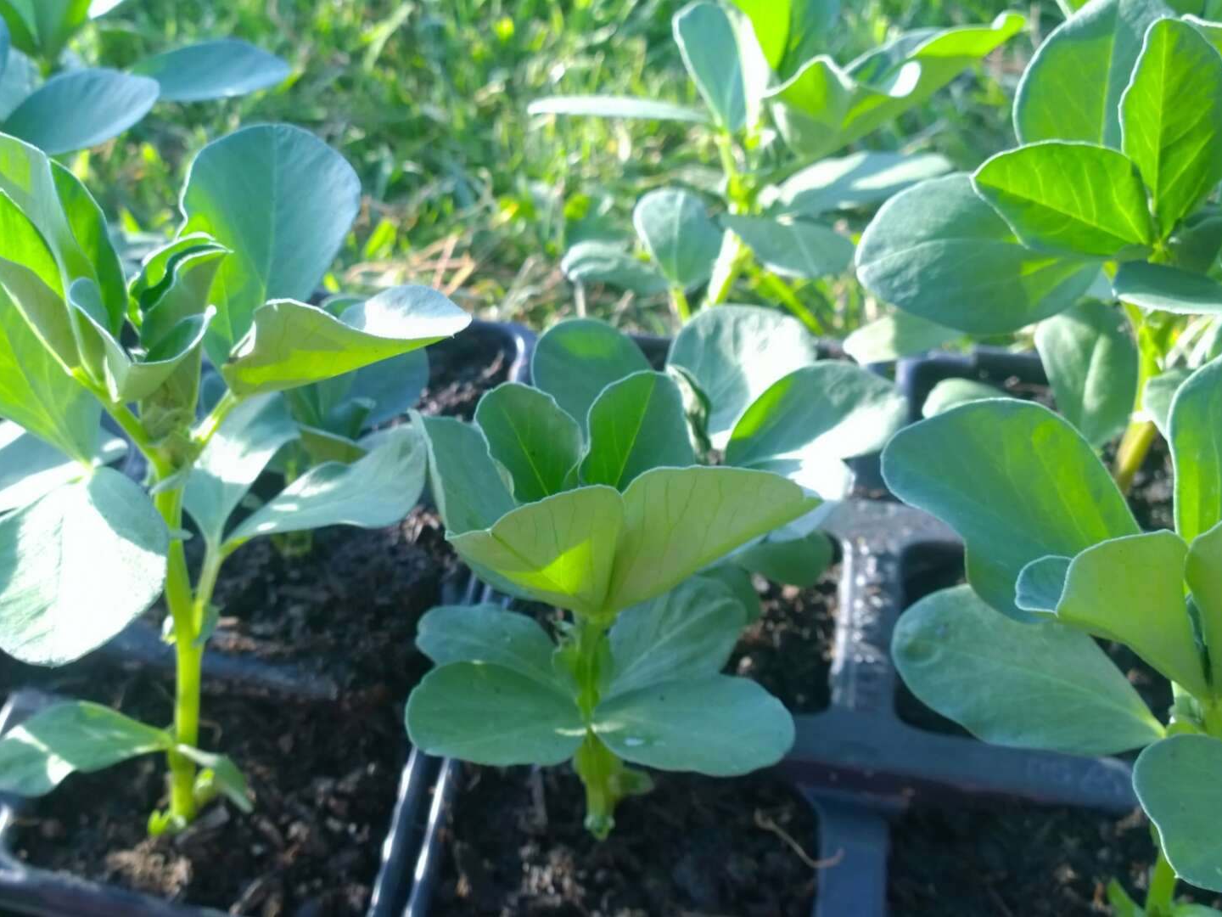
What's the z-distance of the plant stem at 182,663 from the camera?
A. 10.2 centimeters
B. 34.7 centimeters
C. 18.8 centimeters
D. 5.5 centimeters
B. 34.7 centimeters
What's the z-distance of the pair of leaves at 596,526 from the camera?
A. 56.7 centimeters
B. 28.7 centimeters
B. 28.7 centimeters
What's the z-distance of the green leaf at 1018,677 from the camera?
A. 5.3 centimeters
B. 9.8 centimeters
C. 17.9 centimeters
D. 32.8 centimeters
D. 32.8 centimeters
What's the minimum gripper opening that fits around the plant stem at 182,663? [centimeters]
0.5 centimeters
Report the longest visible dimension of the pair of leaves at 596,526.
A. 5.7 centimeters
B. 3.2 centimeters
A. 5.7 centimeters
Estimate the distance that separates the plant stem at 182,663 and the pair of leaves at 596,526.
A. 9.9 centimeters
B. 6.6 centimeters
A. 9.9 centimeters
